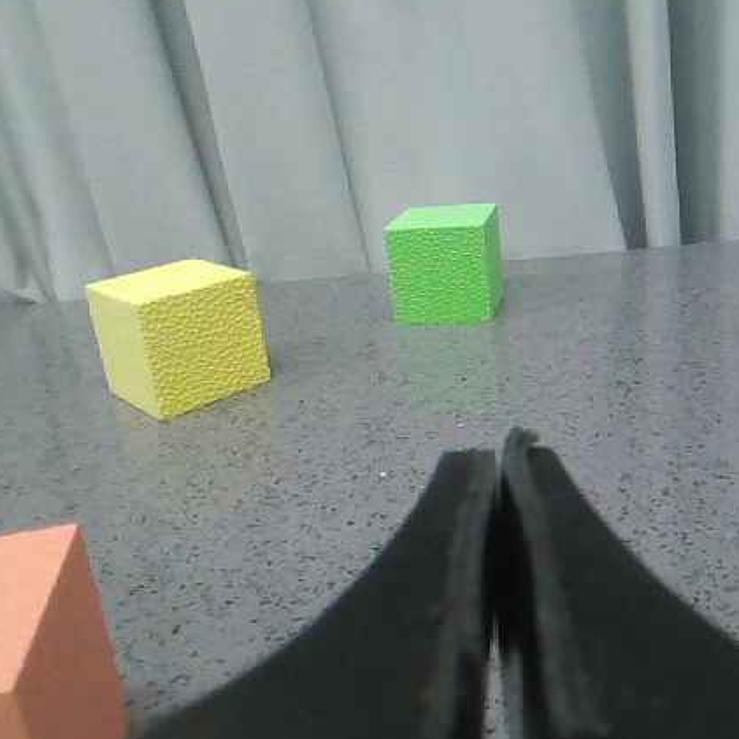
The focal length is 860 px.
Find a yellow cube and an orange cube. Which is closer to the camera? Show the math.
Yellow cube: at (181, 334), depth ≈ 41.6 cm
Orange cube: at (28, 690), depth ≈ 16.5 cm
Comparison: 16.5 < 41.6
Closer: orange cube
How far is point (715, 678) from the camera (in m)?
0.065
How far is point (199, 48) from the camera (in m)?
0.590
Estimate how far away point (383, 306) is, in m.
0.566
